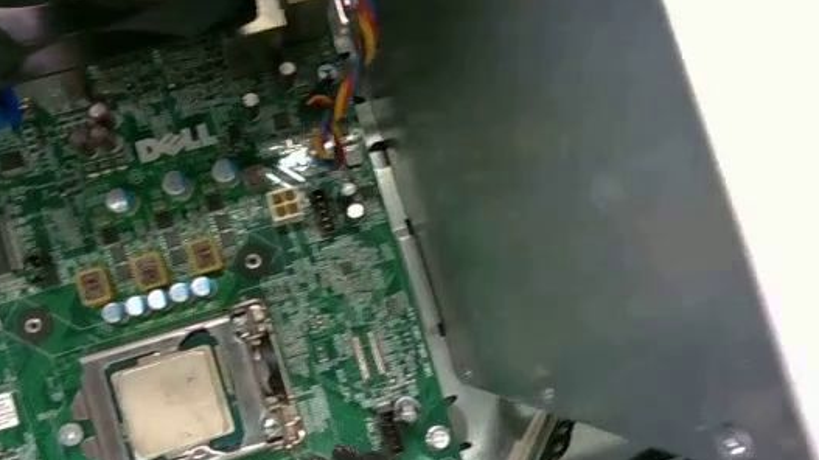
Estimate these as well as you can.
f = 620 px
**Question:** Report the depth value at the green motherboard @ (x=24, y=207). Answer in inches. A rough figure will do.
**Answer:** ~8 inches.

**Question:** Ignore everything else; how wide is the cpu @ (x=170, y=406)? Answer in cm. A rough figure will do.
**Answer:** ~3 centimeters.

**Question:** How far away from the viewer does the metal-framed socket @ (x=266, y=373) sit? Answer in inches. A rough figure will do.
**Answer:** ~8 inches.

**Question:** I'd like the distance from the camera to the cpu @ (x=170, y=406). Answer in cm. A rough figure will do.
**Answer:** ~20 centimeters.

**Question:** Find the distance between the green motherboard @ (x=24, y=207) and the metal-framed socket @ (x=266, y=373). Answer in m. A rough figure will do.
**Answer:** ~0.10 meters.

